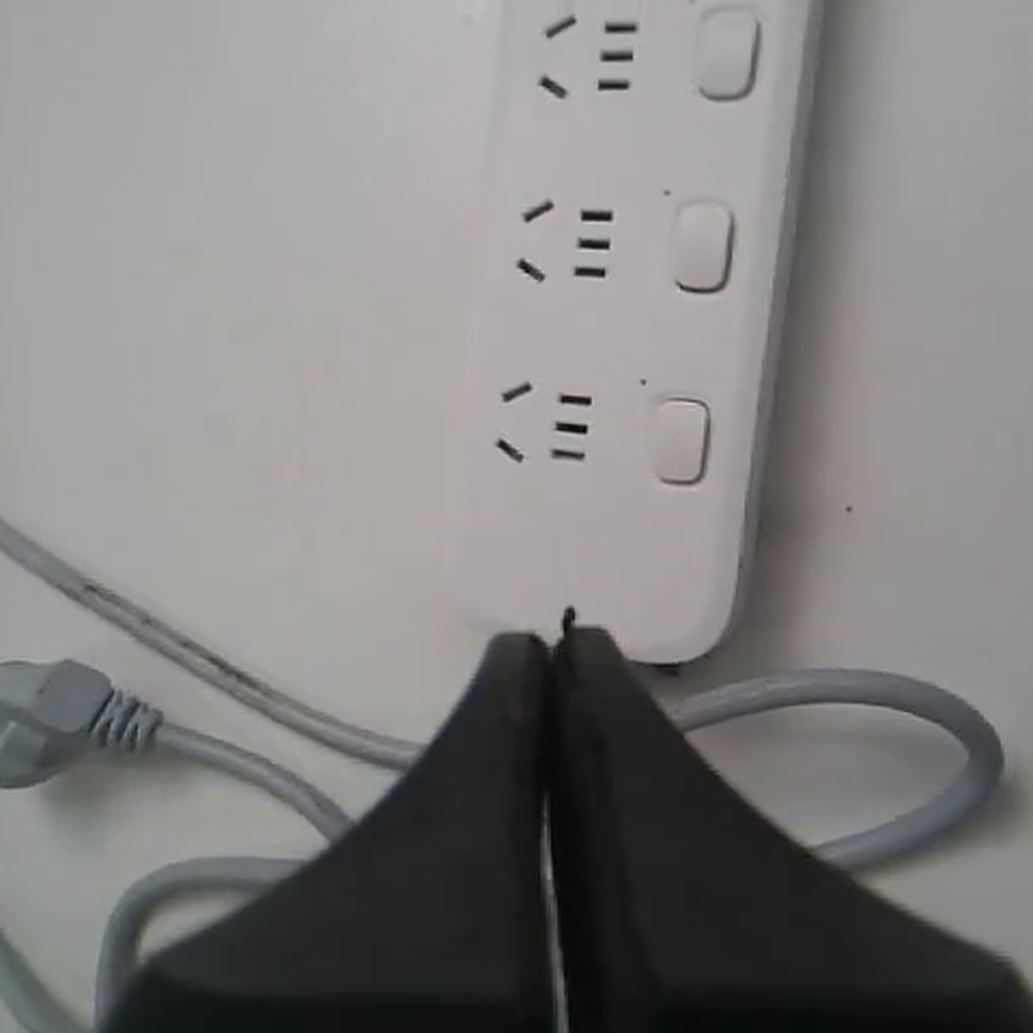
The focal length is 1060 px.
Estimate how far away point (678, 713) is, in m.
0.23
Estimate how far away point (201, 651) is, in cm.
29.9
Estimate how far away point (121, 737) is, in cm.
28.5
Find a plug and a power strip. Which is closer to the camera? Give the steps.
Plug: at (20, 722), depth ≈ 28.1 cm
Power strip: at (612, 323), depth ≈ 23.2 cm
Comparison: 23.2 < 28.1
Answer: power strip
